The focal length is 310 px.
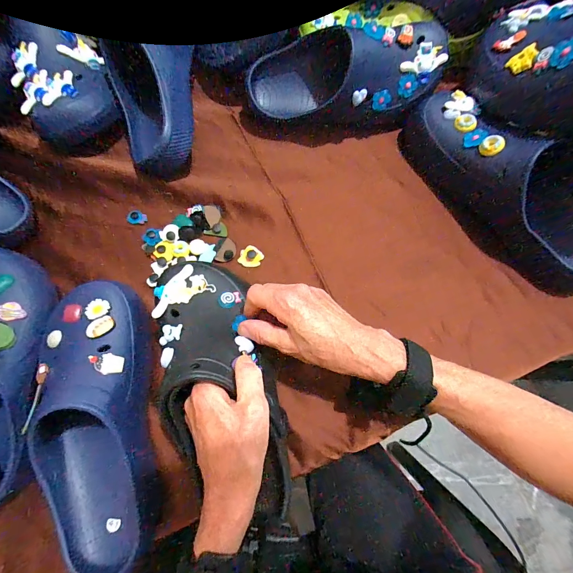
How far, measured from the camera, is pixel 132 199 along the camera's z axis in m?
0.434

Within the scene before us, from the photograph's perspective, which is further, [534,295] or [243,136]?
[243,136]

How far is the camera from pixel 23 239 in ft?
1.286

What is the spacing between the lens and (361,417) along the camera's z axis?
1.129 feet

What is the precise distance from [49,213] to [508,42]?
0.596 m

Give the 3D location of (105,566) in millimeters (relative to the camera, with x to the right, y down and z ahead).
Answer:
(-168, 260, 292)

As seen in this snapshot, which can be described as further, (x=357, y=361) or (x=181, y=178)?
(x=181, y=178)

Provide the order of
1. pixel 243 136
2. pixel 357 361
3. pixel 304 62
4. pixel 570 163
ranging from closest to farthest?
1. pixel 357 361
2. pixel 570 163
3. pixel 304 62
4. pixel 243 136

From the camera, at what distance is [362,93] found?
15.65 inches

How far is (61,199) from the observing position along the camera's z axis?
1.388 feet

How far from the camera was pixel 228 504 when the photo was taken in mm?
226

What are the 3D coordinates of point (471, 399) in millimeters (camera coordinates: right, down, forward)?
(151, 92, 256)

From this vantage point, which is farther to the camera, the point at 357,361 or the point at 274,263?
the point at 274,263

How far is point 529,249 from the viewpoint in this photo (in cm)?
36.6

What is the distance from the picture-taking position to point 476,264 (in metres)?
0.391

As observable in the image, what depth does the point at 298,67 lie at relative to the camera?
1.397 feet

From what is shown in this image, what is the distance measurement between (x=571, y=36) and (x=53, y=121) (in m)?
0.581

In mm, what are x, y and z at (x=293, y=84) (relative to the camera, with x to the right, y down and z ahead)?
(10, -280, 437)

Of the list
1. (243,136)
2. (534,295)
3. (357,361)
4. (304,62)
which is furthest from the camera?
(243,136)

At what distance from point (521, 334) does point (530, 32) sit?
342 millimetres

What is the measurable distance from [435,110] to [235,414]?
1.397 feet

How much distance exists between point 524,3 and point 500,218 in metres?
0.271

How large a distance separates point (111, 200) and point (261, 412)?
360mm
